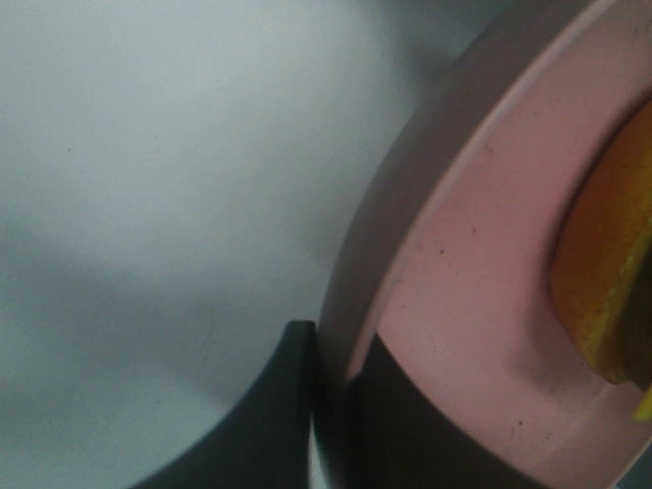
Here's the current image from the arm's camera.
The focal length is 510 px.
What's the depth of the spot at (x=621, y=301) in this frame? Reply in plain English. Maybe 128 mm.
What's the depth of the spot at (x=313, y=390) in this frame? Reply in plain English. Maybe 97 mm.
What's the depth of the spot at (x=313, y=196) in this frame? Reply in plain English. Maybe 241 mm.
What's the depth of the spot at (x=164, y=400) in this frame? Reply in plain English. Maybe 240 mm.
What's the depth of the spot at (x=212, y=41) in this frame? Reply in plain English. Maybe 201 mm.
What's the depth of the spot at (x=170, y=399) in this frame? Reply in plain English. Maybe 242 mm.
